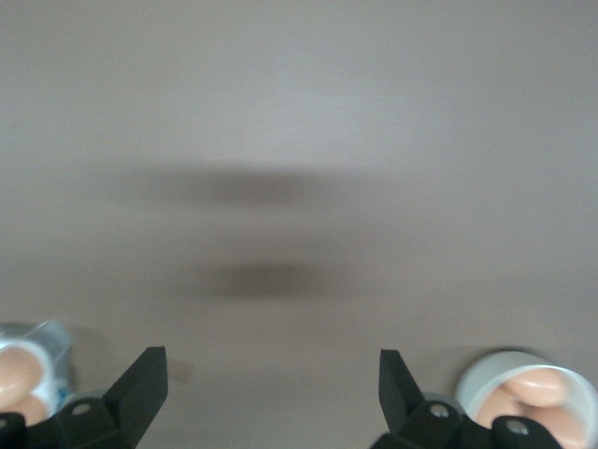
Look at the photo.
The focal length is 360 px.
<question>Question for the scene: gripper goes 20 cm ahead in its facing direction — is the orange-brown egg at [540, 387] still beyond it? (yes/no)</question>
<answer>No</answer>
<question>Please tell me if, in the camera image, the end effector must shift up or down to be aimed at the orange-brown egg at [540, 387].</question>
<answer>Down</answer>
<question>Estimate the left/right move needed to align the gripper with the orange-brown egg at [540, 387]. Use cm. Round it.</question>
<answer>23 cm to the right</answer>
